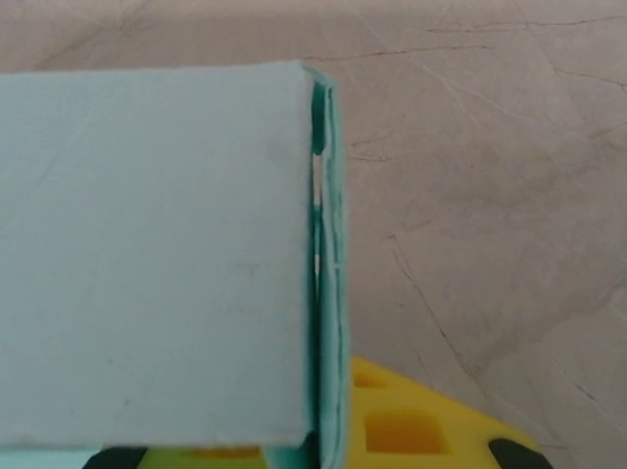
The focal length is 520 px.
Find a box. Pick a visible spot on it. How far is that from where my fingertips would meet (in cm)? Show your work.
Where the fingertips would meet: at (315, 384), depth ≈ 9.3 cm
Box: at (103, 254), depth ≈ 5.9 cm
Forward = object depth - fingertip depth = 5.9 - 9.3 = -3.4 cm
Right of the fingertips ≈ -2.5 cm
Down from the fingertips ≈ -2.8 cm
Total distance = √(forward² + right² + down²) = √((-3.4)² + (-2.5)² + (-2.8)²) = 5.1 cm
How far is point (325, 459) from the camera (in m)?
0.059
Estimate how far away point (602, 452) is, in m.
0.118
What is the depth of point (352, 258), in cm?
14.8
